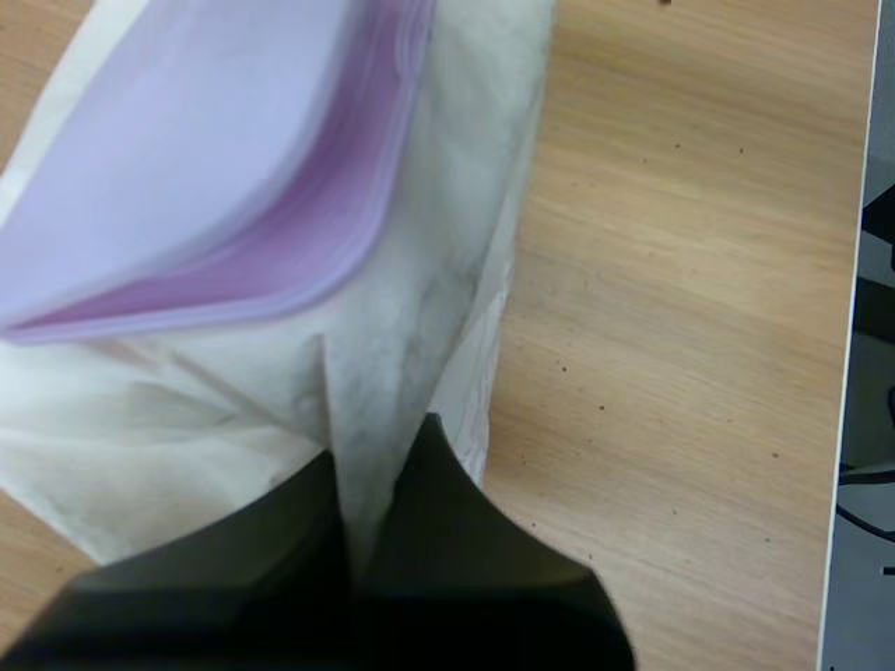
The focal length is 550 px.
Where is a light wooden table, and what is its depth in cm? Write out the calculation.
Location: (671, 351)
Opposite edges: (509, 311), (843, 342)
Apparent span = √((843 − 509)² + (342 − 311)²) = 335 px
Real span ≈ 10.9 cm
Distance from the camera = focal length × real span / apparent span = 550 × 10.9 / 335 = 17.9 cm
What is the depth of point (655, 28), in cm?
22.3
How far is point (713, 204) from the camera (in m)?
0.19
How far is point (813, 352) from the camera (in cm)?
17.2
